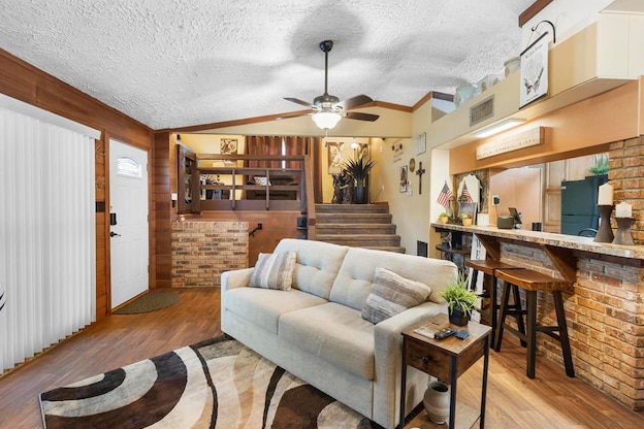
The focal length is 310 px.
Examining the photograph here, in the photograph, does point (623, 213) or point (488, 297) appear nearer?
point (623, 213)

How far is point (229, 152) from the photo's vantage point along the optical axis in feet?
24.9

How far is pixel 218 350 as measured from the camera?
8.96 ft

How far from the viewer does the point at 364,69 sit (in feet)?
12.0

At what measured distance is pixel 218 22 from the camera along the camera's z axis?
2.34 meters

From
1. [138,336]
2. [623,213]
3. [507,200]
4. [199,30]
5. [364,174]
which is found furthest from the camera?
[364,174]

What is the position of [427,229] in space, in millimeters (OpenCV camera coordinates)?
(1509, 213, 4503)

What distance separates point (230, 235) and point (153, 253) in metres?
1.16

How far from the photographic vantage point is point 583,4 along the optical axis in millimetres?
2146

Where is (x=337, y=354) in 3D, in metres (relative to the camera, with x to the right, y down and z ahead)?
(0.10, 0.84, 1.89)

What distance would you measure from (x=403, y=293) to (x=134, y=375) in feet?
6.70

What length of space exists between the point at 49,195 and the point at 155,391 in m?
1.97

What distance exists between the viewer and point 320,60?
3243 millimetres

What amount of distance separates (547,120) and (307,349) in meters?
2.65

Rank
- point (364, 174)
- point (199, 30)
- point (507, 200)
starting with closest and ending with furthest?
point (199, 30) → point (507, 200) → point (364, 174)

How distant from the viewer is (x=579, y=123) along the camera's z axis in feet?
7.59

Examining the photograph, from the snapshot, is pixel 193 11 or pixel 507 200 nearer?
pixel 193 11

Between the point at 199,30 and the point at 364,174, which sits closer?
the point at 199,30

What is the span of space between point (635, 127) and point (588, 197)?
8.05ft

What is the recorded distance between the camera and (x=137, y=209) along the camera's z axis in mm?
4265

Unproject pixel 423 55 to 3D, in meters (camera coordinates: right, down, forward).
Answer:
(1.08, -1.69, 3.33)

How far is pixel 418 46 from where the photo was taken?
3163mm

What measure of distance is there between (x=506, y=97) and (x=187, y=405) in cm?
342
